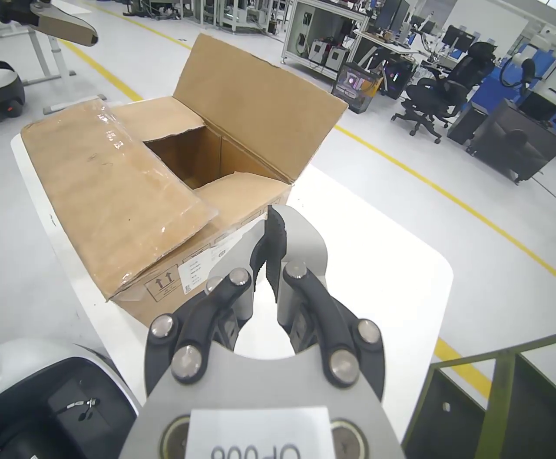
**Question:** I'm trying to figure out if point (x=49, y=283) or the box @ (x=130, y=187) is closer to the camera. Which?
A. point (x=49, y=283)
B. the box @ (x=130, y=187)
**Answer:** B

**Question:** In three-dimensional space, how far apart are point (x=276, y=103) and the box @ (x=130, y=187)?
A. 9.9 cm
B. 21.8 cm
C. 14.7 cm
**Answer:** B

**Question:** Compute the norm of the vector from point (x=49, y=283) to point (x=117, y=307).
A. 187.6 cm
B. 41.5 cm
C. 88.2 cm
**Answer:** C

**Question:** What's the z-distance of point (x=434, y=138) from the camera?
A. 251.4 cm
B. 127.2 cm
C. 496.7 cm
D. 981.4 cm
**Answer:** A

